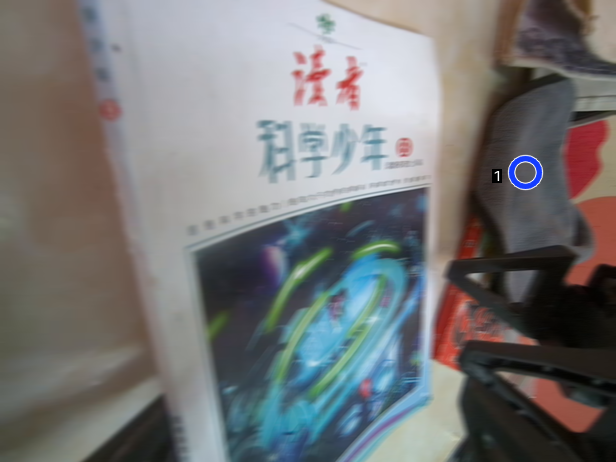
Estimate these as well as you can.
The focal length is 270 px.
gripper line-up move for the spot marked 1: Right by 0.194 m / up by 0.018 m
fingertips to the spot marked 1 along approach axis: 0.203 m
